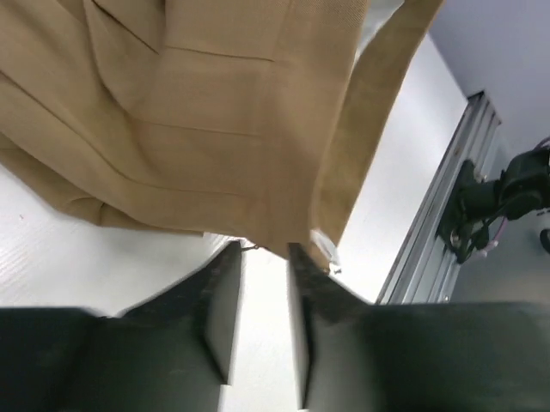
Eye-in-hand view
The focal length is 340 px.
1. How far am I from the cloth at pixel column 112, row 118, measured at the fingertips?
Roughly 16.4 centimeters.
